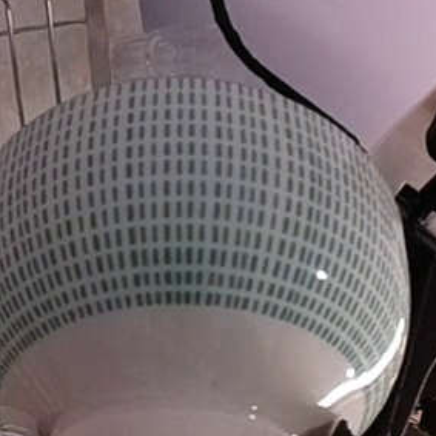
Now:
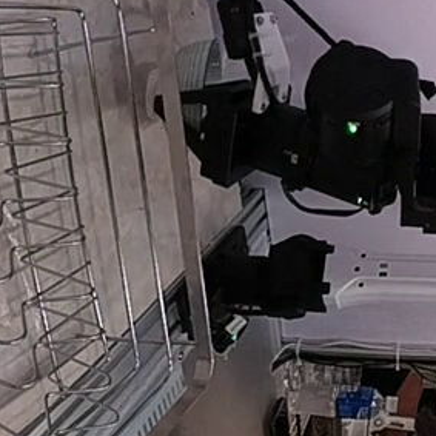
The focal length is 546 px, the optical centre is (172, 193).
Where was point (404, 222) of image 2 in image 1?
moved
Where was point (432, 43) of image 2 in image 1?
[368, 34]
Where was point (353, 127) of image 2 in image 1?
moved
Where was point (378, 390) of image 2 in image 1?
hidden
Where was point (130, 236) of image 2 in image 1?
hidden
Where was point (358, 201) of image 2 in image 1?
moved
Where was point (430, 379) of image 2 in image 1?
hidden
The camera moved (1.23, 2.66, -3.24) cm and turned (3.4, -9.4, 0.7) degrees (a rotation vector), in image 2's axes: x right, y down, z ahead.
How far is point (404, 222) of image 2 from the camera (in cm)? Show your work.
Same point in image 1: it moved, so can't triangulate
Depth by eye: about 34.2 cm
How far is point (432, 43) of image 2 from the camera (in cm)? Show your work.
Same point in image 1: (368, 34)
Lens distortion: too large to triangulate
Depth by eye: about 64.5 cm
